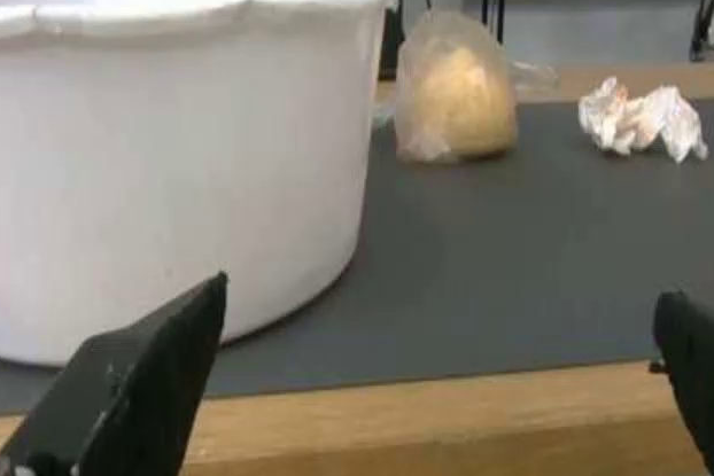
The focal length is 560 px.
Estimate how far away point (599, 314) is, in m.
0.240
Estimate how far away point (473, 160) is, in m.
0.412
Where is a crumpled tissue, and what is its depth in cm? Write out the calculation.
Position in the image: (643, 118)
Edge pixels: (578, 111), (702, 126)
Size in the image = √((702 − 578)² + (126 − 111)²) = 125 px
True size ≈ 8.9 cm
Depth = focal length × true size / size in the image = 560 × 8.9 / 125 = 39.9 cm
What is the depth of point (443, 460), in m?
0.187
